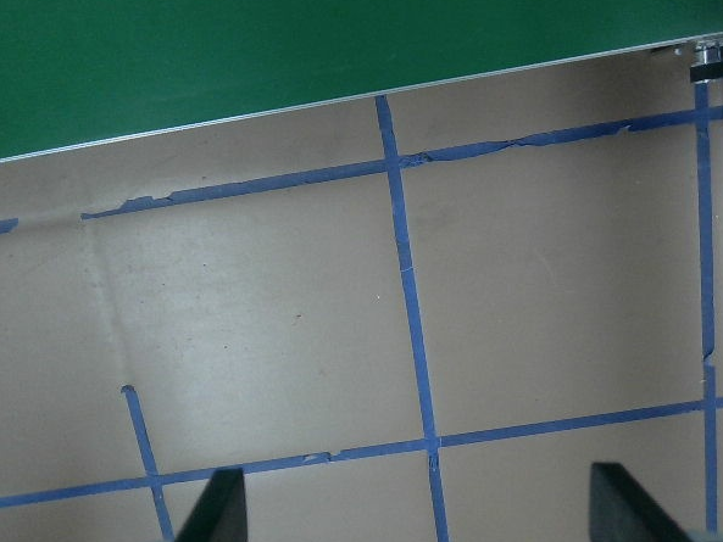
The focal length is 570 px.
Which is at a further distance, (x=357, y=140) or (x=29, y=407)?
(x=29, y=407)

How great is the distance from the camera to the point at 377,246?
0.45m

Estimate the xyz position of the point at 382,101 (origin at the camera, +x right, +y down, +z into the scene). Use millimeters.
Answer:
(15, -126, 422)

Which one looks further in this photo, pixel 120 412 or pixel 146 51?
pixel 120 412

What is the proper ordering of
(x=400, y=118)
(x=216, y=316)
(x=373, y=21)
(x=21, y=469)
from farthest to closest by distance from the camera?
(x=21, y=469), (x=216, y=316), (x=400, y=118), (x=373, y=21)

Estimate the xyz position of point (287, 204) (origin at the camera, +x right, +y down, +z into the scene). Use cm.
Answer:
(-5.8, -5.2, 44.0)

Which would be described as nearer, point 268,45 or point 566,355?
point 268,45

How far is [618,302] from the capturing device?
1.492ft

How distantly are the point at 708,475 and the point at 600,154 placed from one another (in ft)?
0.99

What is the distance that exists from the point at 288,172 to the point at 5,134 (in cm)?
18.6

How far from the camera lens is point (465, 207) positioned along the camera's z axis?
0.44m

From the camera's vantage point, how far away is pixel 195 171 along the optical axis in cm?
43.5

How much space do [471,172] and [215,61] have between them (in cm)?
20.0

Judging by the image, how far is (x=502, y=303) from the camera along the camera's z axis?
456 mm

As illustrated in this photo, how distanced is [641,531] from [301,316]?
0.36 meters

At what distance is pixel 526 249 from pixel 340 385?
18.8cm

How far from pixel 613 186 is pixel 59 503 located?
0.54 metres

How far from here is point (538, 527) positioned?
50.2cm

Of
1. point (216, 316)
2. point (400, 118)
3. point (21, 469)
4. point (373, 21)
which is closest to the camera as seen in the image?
point (373, 21)

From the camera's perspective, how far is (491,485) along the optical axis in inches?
19.39

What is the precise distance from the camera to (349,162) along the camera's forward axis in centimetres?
43.3

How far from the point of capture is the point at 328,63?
1.159 feet

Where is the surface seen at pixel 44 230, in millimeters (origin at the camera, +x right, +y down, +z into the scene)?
(-248, -32, 447)
